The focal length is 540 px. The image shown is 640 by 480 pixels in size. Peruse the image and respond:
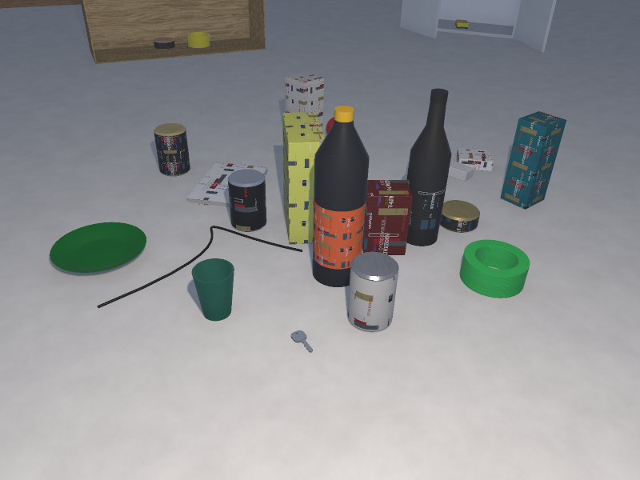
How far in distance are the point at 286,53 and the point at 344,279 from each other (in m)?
1.625

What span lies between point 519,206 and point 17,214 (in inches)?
43.12

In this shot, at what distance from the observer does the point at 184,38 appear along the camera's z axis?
7.841 feet

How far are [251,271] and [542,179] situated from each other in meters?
0.680

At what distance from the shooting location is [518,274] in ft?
3.029

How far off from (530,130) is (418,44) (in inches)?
60.04

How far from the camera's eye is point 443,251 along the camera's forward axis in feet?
3.489

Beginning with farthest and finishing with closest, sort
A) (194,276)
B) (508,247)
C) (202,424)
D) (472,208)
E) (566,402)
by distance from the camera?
(472,208) > (508,247) > (194,276) > (566,402) > (202,424)

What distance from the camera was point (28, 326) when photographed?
85.6cm

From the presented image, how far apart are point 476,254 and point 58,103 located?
4.626 feet

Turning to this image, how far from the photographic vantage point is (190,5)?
2.331m

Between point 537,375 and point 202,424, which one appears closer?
point 202,424

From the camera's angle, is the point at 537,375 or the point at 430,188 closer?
the point at 537,375

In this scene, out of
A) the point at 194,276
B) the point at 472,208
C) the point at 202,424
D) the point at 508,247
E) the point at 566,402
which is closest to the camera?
the point at 202,424

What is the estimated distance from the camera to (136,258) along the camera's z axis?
1.020m

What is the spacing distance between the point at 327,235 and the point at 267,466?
1.259ft

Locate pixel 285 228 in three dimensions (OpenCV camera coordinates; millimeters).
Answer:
(-72, -24, 1122)

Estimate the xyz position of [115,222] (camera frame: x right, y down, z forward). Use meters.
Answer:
(-0.411, -0.035, 1.087)

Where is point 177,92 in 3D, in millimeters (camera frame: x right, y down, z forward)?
(-486, -503, 1840)

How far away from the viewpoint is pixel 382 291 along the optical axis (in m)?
0.818

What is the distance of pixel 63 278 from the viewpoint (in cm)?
96.1

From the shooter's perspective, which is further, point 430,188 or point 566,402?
point 430,188

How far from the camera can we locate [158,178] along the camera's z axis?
1300mm
